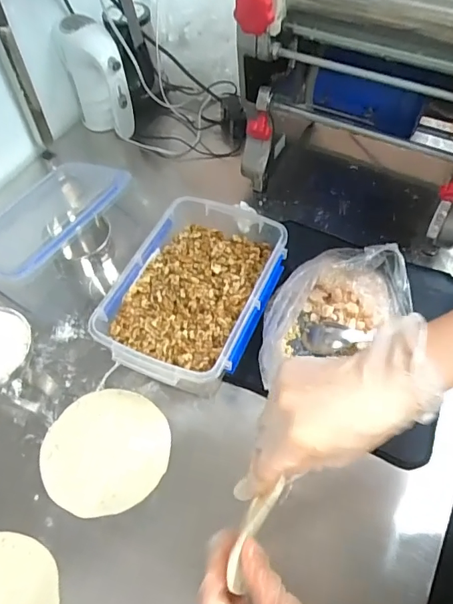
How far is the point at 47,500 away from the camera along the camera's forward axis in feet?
1.710

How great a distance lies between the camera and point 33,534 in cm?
50.0

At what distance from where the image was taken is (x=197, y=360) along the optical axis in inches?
21.56

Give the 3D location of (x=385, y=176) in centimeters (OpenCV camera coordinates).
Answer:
(28.7, -22.7, 84.2)

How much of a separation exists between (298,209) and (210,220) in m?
0.174

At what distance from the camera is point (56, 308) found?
2.332 ft

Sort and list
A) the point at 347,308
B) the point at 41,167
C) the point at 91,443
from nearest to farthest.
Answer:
the point at 91,443 → the point at 347,308 → the point at 41,167

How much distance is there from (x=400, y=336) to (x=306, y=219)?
1.494 feet

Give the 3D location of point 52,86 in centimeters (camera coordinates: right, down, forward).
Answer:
(-35.5, -43.9, 95.3)

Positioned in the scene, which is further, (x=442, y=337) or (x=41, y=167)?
(x=41, y=167)

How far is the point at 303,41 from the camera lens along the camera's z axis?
1.904 ft

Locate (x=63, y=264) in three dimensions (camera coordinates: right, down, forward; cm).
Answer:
(-23.4, -5.3, 67.0)

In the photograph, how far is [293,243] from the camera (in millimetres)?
760

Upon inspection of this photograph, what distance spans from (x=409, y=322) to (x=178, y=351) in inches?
11.62

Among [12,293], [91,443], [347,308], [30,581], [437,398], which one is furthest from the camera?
[12,293]

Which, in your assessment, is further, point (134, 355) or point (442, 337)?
point (134, 355)

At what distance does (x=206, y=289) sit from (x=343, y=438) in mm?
338

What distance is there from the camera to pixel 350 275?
0.616 m

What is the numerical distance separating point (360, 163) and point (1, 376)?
2.355 feet

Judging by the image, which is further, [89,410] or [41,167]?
[41,167]

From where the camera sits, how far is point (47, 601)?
18.31 inches

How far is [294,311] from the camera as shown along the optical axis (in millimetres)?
607

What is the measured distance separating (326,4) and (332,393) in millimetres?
453
